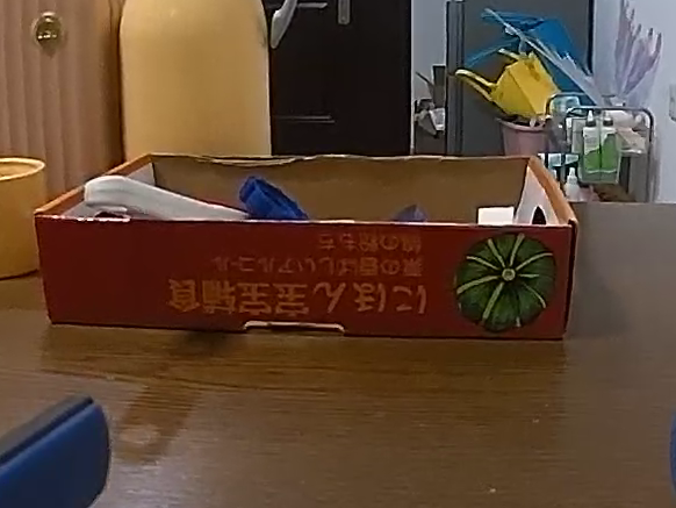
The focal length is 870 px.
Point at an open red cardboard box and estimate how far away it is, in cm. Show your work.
Location: (310, 283)
Opposite edges: (38, 236), (577, 252)
Size in the image = √((577 - 38)² + (252 - 236)²) = 539 px
Physical size ≈ 32.5 cm
Depth = focal length · physical size / size in the image = 870 · 32.5 / 539 = 52.5 cm
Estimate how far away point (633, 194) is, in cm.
230.9
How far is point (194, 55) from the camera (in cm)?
73.5
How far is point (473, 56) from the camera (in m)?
3.247
